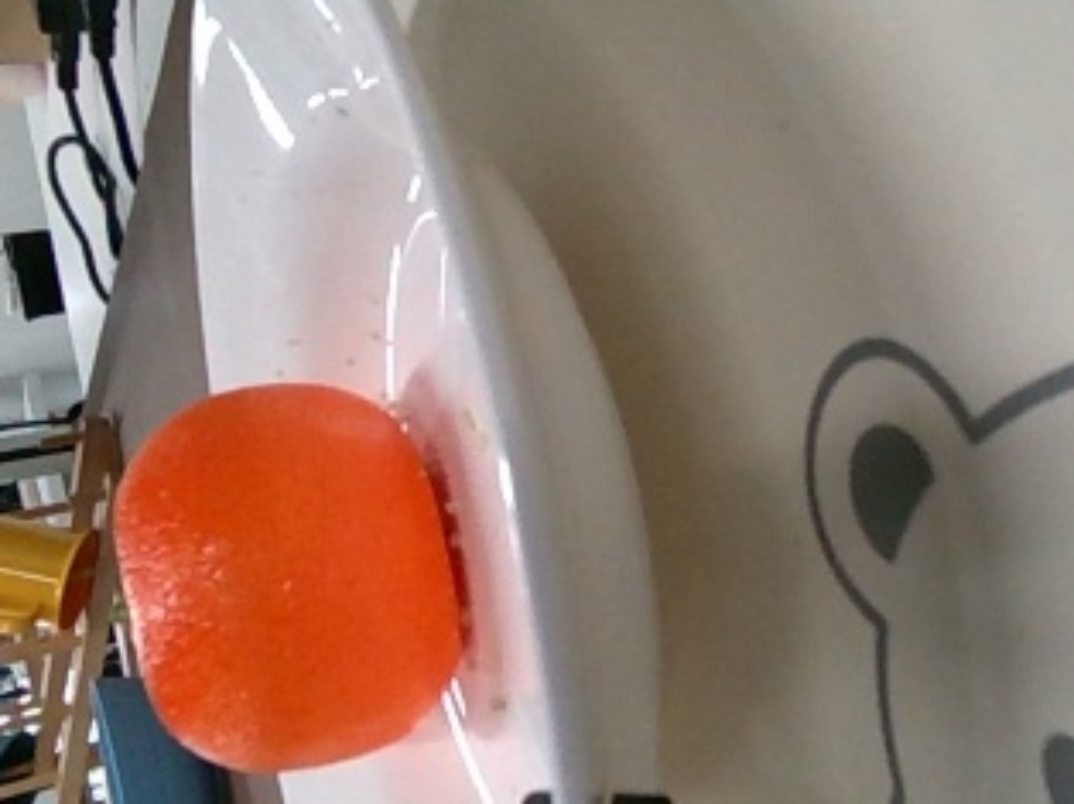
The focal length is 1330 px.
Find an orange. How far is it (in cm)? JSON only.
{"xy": [278, 511], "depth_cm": 21.9}
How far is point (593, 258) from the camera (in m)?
0.216
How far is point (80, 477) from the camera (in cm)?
94.3
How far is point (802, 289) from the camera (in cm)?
16.6
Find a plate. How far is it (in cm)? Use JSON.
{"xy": [377, 268], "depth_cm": 25.3}
